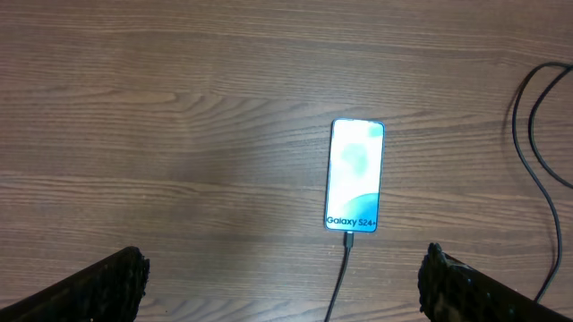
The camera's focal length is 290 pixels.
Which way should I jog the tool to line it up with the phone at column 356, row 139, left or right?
Right.

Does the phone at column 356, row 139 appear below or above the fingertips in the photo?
Above.

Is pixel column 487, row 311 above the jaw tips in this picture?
No.

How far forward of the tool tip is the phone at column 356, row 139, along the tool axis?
31.4 cm.

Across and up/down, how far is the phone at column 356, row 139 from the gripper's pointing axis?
Right: 9.8 cm, down: 8.2 cm.

